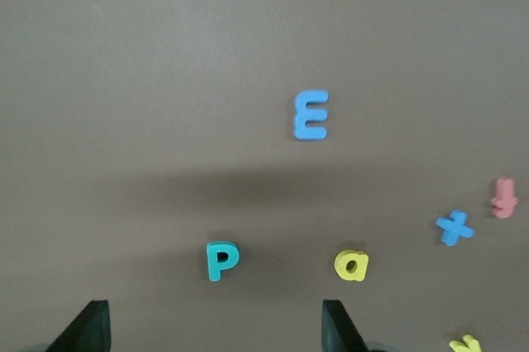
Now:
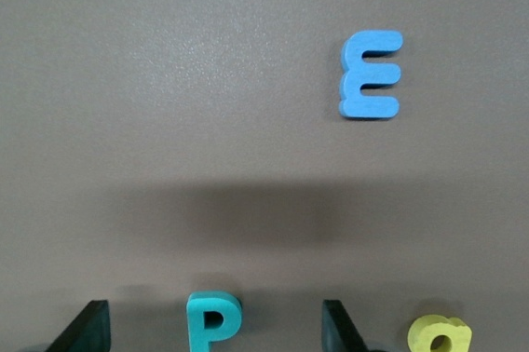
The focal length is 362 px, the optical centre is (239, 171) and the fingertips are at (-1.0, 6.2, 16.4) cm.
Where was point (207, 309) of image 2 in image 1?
[219, 251]
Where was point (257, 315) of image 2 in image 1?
[248, 253]
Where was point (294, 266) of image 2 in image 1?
[270, 224]
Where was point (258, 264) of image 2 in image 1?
[248, 223]
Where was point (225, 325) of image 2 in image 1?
[230, 260]
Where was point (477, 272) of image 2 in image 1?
[372, 225]
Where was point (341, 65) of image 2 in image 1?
[293, 110]
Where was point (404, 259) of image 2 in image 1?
[332, 218]
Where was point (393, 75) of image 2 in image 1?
[323, 115]
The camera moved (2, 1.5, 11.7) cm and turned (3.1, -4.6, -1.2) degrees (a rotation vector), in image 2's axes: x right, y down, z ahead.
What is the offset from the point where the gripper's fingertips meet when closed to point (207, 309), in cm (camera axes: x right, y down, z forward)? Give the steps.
Same point in image 1: (219, 251)
Lens distortion: small
Without the rotation = (219, 251) rotated by (-3.1, 4.6, 1.2) degrees = (246, 272)
Shift in x = 246 − 207 = 39 px
Pixels from centre = 246 − 239 = 7 px
Depth = (focal length × move right − pixels from centre × move ahead) ÷ shift = (362 × 2 − 7 × 11.7) ÷ 39 = (724 − 81.9) ÷ 39 = 642.1 ÷ 39 = 16.5 cm
Right of the camera = (x − centre x) × depth ÷ focal length = (207 − 239) × 16.5 ÷ 362 = -1.5 cm
Down from the camera = (y − centre y) × depth ÷ focal length = (309 − 171) × 16.5 ÷ 362 = 6.3 cm
Offset = (right, down, depth) − fingertips = (-1.5, 6.3, 16.5) − (-1.0, 6.2, 16.4) = (-0.5, 0.1, 0.1) cm
Is that point where the fingertips would close? yes
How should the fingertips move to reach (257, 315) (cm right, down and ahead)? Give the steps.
Same point in image 1: (248, 253)
Lens distortion: small
Without the rotation = (248, 253) rotated by (-3.1, 4.6, 1.2) degrees = (276, 275)
Shift in y = 275 − 315 = -40 px
Pixels from centre = 275 − 171 = 104 px
Depth = (focal length × move down − pixels from centre × move ahead) ÷ shift = (362 × 1.5 − 104 × 11.7) ÷ (-40) = (543 − 1216.8) ÷ (-40) = -673.8 ÷ (-40) = 16.8 cm
Right of the camera = (x − centre x) × depth ÷ focal length = (257 − 239) × 16.8 ÷ 362 = 0.8 cm
Down from the camera = (y − centre y) × depth ÷ focal length = (315 − 171) × 16.8 ÷ 362 = 6.7 cm
Offset = (right, down, depth) − fingertips = (0.8, 6.7, 16.8) − (-1.0, 6.2, 16.4) = (1.8, 0.5, 0.4) cm
Is that point where the fingertips would close? yes
